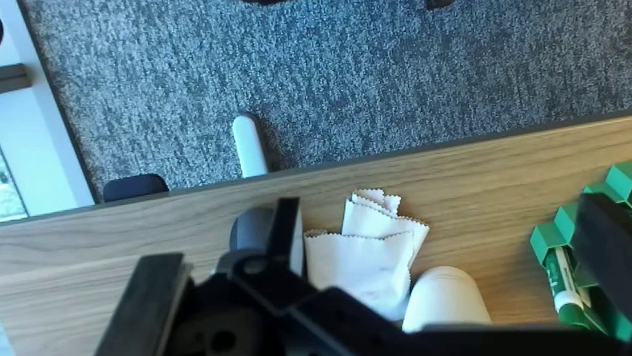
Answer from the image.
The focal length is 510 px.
- Hey, which is nearer the camera, the spot at [13, 120] or the spot at [371, 201]?
- the spot at [371, 201]
- Say whether the spot at [486, 125] sits closer to the lens than the spot at [100, 210] does.
- no
- Can you see whether the spot at [408, 294] or the spot at [51, 228] is farther from the camera?
- the spot at [51, 228]
- Can you measure the spot at [486, 125] to the spot at [13, 120]?
- 46.2 inches
- What's the depth to the spot at [38, 284]?
- 21.7 inches
- Length of the straight line joining the spot at [371, 201] and the spot at [408, 294]?
- 3.6 inches
- What distance is there between the spot at [100, 210] and the spot at [51, 228]?
- 2.4 inches
